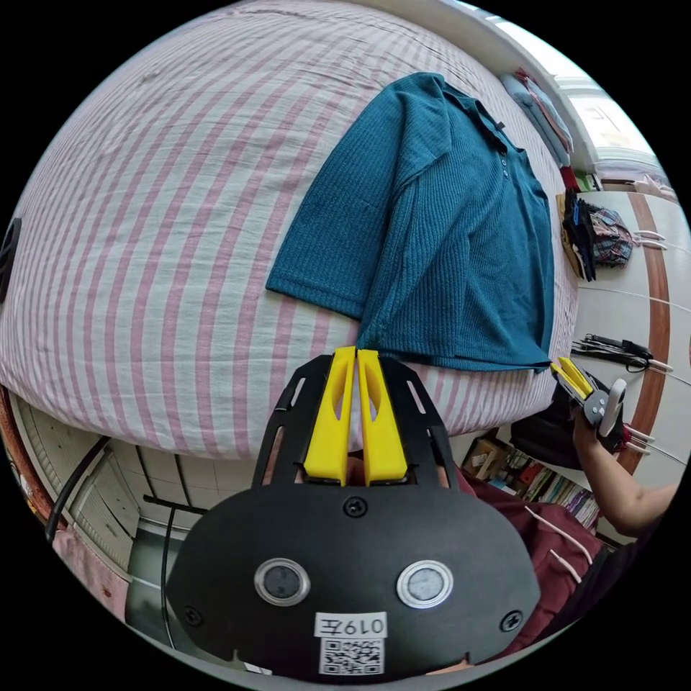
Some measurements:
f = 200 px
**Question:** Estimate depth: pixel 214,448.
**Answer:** About 0.218 m

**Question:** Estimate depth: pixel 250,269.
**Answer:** About 0.201 m

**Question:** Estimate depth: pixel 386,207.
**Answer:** About 0.238 m

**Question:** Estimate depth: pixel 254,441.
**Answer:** About 0.234 m

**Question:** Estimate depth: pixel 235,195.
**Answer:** About 0.174 m

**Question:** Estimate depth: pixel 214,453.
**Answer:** About 0.223 m

